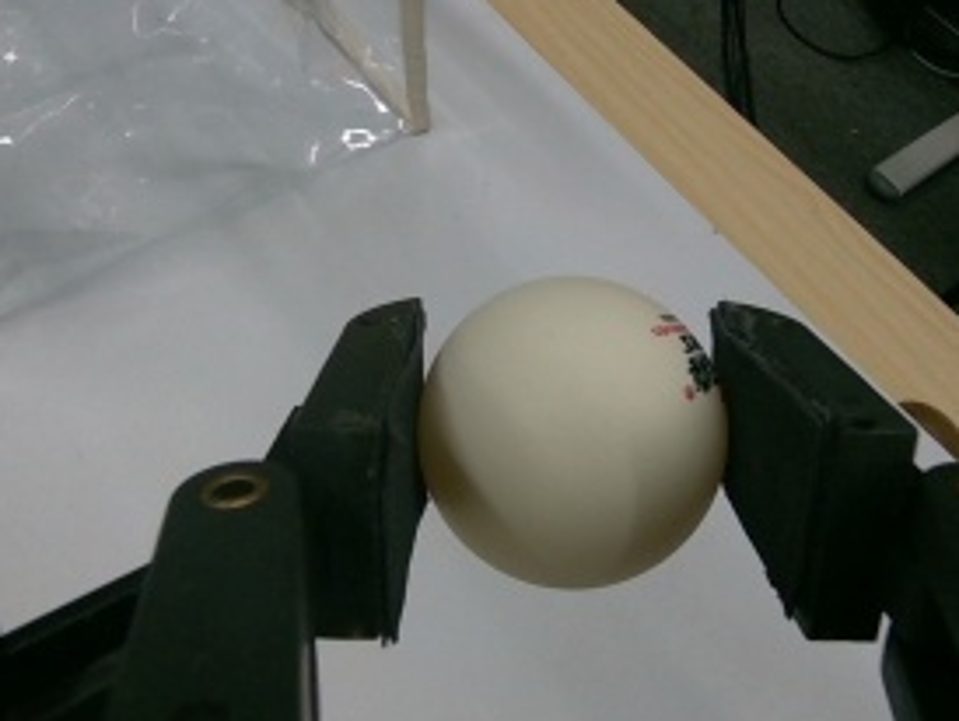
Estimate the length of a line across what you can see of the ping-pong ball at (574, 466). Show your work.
Physical size ≈ 3.8 cm
Endpoints: (574, 278), (574, 586)
Apparent size = 586 - 278 = 308 px
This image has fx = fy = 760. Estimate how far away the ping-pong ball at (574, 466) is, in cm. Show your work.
Distance = focal length × physical size / apparent size = 760 × 3.8 / 308 = 9.4 cm
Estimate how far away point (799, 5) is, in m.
1.543
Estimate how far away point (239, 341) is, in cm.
31.5
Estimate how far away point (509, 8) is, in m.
0.469
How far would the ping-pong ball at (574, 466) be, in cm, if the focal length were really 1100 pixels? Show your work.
Distance = focal length × physical size / apparent size = 1100 × 3.8 / 308 = 13.6 cm
